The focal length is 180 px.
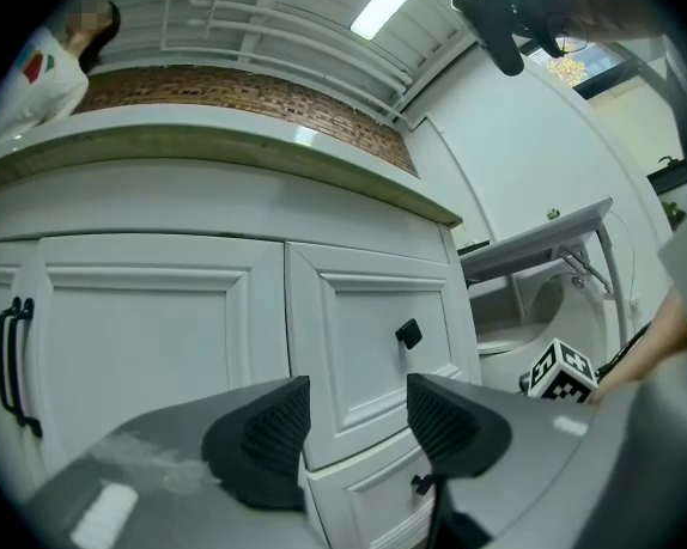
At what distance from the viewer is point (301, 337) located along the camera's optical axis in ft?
0.496

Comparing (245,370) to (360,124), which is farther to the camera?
(360,124)

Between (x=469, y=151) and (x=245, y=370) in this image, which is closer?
(x=245, y=370)

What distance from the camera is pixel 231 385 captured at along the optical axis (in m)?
0.117

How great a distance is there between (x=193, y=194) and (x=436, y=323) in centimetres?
33.7

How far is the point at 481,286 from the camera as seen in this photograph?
940mm

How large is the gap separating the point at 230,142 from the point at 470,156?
1545 mm

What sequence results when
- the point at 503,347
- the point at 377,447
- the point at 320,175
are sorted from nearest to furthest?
the point at 377,447 → the point at 320,175 → the point at 503,347

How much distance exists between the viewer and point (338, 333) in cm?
17.1

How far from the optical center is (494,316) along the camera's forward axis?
850mm

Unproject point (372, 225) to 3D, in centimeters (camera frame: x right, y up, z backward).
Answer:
(3.9, 6.7, -23.8)

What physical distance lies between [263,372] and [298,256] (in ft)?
0.352

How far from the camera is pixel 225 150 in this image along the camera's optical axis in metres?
0.153

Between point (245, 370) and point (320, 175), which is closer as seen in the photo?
point (245, 370)

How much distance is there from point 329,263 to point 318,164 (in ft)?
0.395

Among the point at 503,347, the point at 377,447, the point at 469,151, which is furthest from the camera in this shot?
the point at 469,151

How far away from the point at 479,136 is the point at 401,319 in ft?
5.239

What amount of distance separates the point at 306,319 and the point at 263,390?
0.296 ft

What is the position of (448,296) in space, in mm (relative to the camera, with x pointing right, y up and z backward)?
(175, -35, -274)

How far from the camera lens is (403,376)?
193mm

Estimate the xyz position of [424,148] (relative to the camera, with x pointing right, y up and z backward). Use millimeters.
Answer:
(714, 1151, -1371)

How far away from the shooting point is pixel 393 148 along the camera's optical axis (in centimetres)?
137.9

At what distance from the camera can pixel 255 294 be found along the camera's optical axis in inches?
5.71
